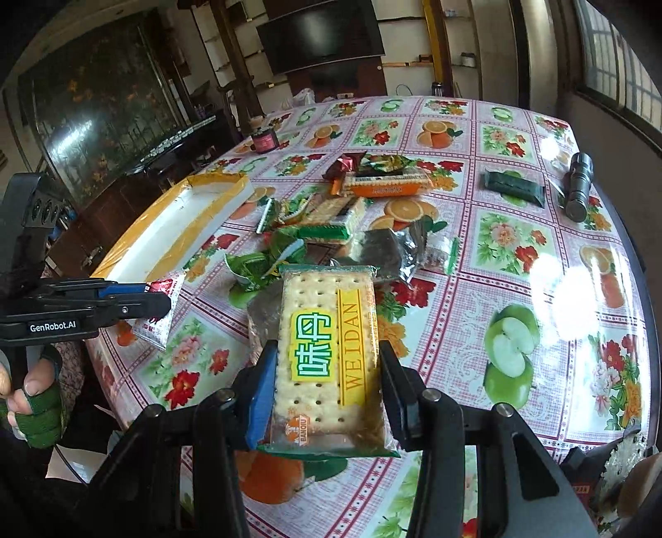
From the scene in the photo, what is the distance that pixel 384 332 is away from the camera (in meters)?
0.186

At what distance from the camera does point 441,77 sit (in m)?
1.466

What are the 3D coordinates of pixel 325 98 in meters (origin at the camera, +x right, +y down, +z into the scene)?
(-0.026, -1.801, 2.066)

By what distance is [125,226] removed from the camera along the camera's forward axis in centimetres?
219.8

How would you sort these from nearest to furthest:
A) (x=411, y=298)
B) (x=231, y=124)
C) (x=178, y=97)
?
(x=411, y=298), (x=231, y=124), (x=178, y=97)

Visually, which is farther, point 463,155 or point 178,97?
point 178,97

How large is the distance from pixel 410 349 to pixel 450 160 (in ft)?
0.999

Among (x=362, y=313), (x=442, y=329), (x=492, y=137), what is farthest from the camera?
(x=492, y=137)

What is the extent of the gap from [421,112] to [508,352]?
46.5 centimetres

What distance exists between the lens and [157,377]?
191 millimetres

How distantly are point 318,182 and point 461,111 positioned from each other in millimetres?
335

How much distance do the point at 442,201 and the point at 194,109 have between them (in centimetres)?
366.5

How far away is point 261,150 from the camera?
52.0cm

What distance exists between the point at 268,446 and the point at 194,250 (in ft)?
0.971

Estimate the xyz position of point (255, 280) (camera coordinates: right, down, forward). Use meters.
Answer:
(-0.068, 0.001, 0.232)

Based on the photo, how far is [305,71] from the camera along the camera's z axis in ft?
6.439

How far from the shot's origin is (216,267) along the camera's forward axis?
0.284 m

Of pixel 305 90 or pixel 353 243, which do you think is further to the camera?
pixel 305 90

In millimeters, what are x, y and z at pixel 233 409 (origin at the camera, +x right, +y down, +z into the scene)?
(-31, 42, 72)

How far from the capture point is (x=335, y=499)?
0.112 meters

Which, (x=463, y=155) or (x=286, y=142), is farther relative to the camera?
(x=286, y=142)

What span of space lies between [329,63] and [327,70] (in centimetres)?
8.4

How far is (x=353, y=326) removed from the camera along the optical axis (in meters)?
0.114
